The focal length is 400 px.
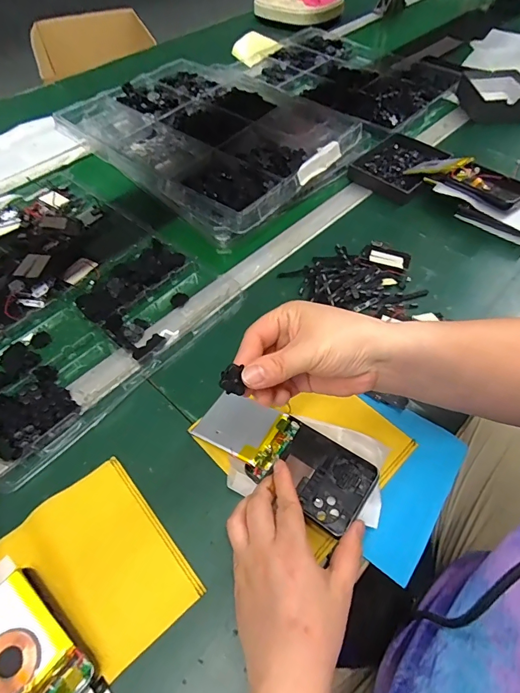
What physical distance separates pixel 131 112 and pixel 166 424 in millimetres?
588

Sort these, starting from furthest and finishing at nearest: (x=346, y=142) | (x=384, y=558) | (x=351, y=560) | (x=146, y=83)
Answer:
(x=146, y=83), (x=346, y=142), (x=384, y=558), (x=351, y=560)

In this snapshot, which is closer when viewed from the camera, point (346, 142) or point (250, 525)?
point (250, 525)

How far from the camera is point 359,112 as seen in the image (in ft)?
2.50

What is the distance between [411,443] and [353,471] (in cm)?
7.0

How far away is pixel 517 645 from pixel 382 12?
4.710 ft

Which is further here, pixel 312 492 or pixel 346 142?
pixel 346 142

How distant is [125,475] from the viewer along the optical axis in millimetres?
385

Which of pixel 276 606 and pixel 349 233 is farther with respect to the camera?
pixel 349 233

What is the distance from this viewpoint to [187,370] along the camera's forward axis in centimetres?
44.5

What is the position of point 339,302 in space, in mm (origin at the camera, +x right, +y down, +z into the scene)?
(98, -55, 491)

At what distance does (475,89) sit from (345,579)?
889 millimetres

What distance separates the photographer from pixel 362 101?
770 mm

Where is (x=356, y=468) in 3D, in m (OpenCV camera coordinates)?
(0.089, 0.113, 0.365)

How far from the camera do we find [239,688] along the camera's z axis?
11.53 inches

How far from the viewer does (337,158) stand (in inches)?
24.45

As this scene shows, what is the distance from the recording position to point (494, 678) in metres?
0.22

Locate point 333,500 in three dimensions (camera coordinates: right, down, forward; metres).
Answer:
(0.066, 0.137, 0.353)

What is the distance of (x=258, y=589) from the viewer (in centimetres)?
28.3

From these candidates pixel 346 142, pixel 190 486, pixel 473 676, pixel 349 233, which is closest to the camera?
pixel 473 676

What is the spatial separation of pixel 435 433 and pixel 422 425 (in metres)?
0.01

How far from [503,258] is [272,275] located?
318 mm

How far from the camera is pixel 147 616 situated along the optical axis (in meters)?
0.32
